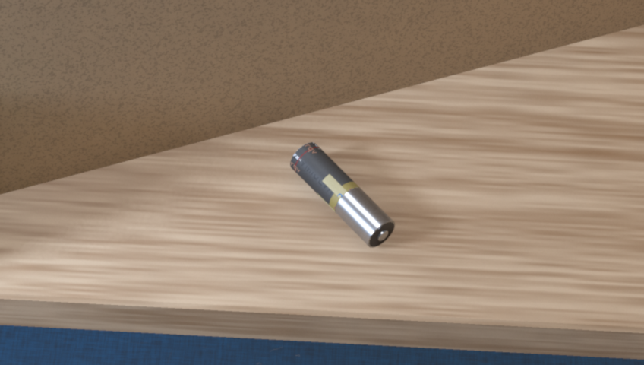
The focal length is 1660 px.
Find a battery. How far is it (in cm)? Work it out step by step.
Location: (342, 195)
Endpoints: (297, 150), (386, 239)
Span in the image = √((386 - 297)² + (239 - 150)²) = 126 px
Actual span ≈ 6.8 cm
Distance = focal length · actual span / span in the image = 1660 · 6.8 / 126 = 89.6 cm
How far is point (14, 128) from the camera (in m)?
0.839
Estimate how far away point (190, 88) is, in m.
0.860
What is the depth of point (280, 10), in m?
0.835
